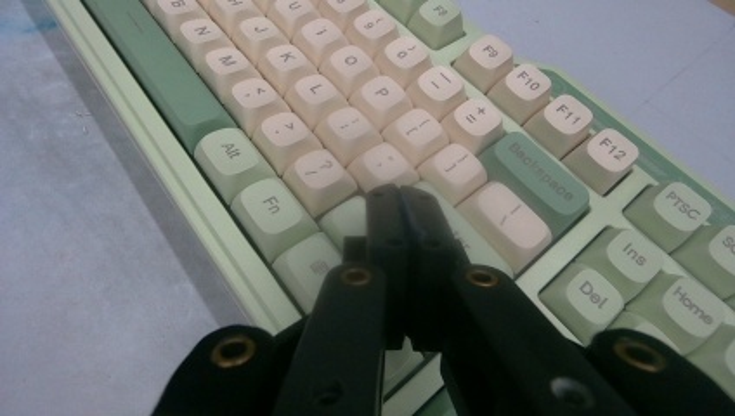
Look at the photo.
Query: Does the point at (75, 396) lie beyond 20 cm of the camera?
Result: Nope
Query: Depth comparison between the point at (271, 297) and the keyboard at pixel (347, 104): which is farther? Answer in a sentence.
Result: It would be the keyboard at pixel (347, 104).
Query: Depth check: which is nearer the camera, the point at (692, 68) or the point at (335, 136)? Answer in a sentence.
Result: It looks like the point at (335, 136) is nearer.
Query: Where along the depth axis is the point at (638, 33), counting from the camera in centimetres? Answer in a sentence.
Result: That's 24.2 cm.
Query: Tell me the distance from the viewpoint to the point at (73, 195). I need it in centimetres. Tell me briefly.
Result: 13.2 cm.
